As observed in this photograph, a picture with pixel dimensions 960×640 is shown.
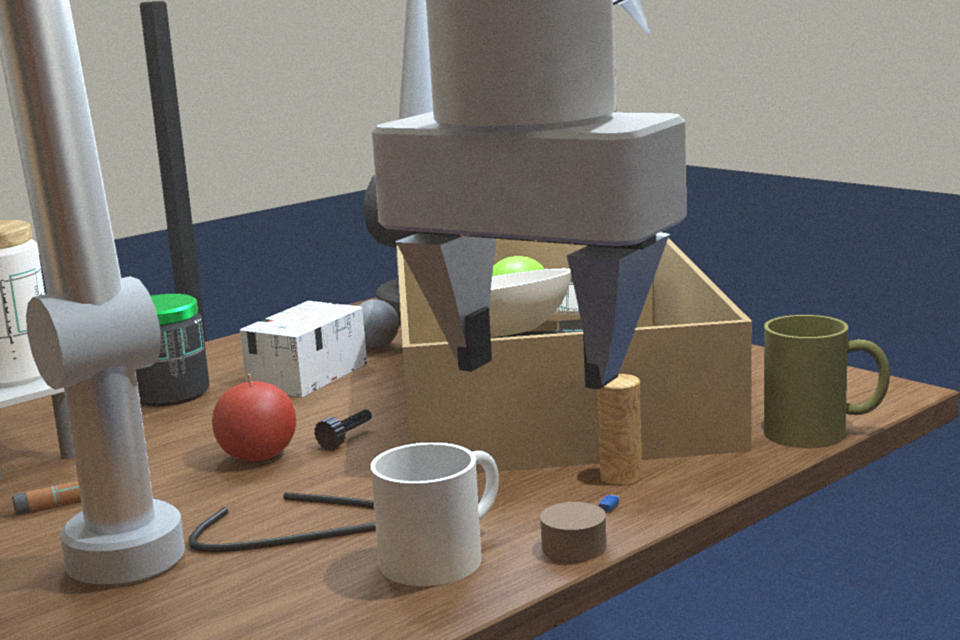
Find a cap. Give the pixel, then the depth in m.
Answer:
(573, 531), 0.957 m

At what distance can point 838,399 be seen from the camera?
45.04 inches

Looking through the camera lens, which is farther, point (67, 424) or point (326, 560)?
point (67, 424)

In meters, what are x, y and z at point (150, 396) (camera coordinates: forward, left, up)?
(1.348, 0.342, -0.079)

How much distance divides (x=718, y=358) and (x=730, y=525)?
151 mm

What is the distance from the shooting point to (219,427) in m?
1.166

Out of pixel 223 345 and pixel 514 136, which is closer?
pixel 514 136

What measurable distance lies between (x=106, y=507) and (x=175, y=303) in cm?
42.3

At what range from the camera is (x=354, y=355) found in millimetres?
1432

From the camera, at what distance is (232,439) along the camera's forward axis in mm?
1160

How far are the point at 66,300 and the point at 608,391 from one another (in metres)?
0.433

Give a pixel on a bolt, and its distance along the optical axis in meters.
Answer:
(337, 431), 1.199 meters

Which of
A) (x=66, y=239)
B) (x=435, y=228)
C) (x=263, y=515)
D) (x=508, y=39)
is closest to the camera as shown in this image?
(x=508, y=39)

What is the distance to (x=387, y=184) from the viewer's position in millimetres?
527

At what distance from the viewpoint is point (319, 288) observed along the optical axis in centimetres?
469.4

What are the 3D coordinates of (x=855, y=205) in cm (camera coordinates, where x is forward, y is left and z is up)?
(556.6, -160.8, 49.0)

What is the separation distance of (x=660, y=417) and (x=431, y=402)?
201 millimetres

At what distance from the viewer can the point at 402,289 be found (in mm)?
1288

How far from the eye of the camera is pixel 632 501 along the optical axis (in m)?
1.061
